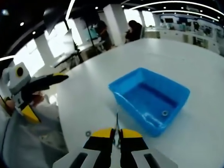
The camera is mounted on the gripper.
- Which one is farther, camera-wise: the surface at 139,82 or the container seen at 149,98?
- the surface at 139,82
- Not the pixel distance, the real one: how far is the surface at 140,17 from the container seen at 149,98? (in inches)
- 230.0 inches
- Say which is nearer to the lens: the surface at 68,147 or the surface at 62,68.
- the surface at 68,147
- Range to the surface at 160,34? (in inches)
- 77.4 inches
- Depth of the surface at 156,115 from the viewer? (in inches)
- 6.6 inches
